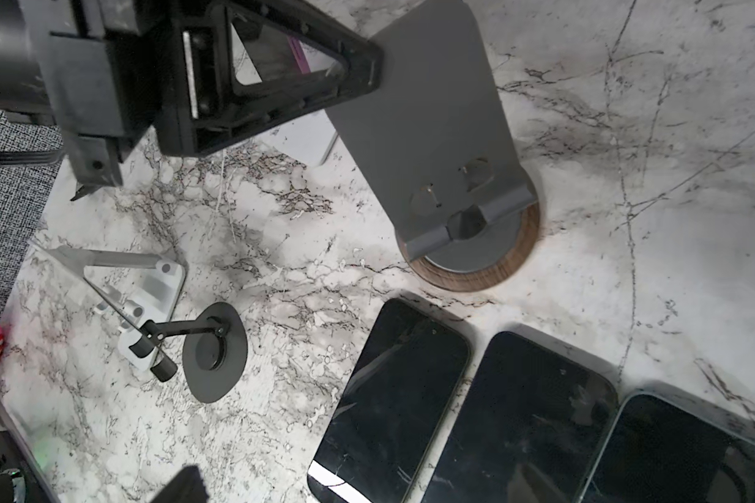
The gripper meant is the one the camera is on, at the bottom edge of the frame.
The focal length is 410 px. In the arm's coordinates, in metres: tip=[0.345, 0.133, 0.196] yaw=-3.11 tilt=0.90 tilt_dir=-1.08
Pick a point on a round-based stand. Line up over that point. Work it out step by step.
Round-based stand: pixel (213, 357)
Spot straight below the gripper: (497, 433)
Offset right in the image ≈ -0.245 m
Offset up in the image ≈ 0.054 m
Image right, in the arm's axes = (cos(yaw), sin(yaw)) = (cos(-3.11), sin(-3.11)) = (-1.000, -0.032)
Image up, in the arm's axes = (-sin(yaw), cos(yaw)) = (0.032, -1.000)
Move = offset right × image right + offset up × image up = -0.245 × (-1.000, -0.032) + 0.054 × (0.032, -1.000) = (0.247, -0.046) m
Target = tip + move = (0.345, 0.133) + (0.247, -0.046) = (0.592, 0.087) m
Length of the move = √(0.247² + (-0.046)²) = 0.251 m
Lined up before the move (within 0.02 m)? 0.251 ≥ 0.02, so no
